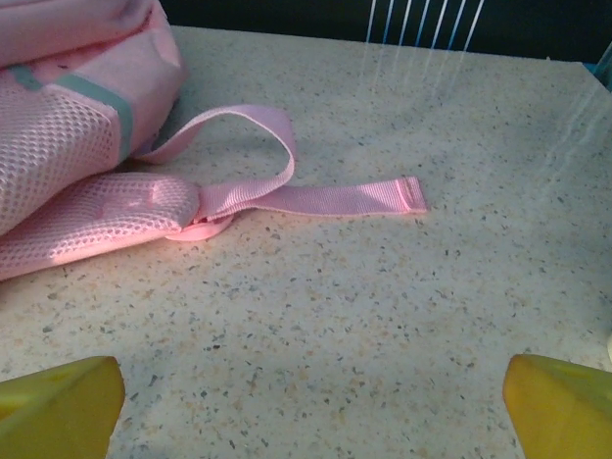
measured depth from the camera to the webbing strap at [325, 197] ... 23 cm.
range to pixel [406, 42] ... 43 cm.
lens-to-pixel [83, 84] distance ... 18 cm.
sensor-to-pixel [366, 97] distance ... 32 cm.
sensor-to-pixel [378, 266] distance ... 20 cm.
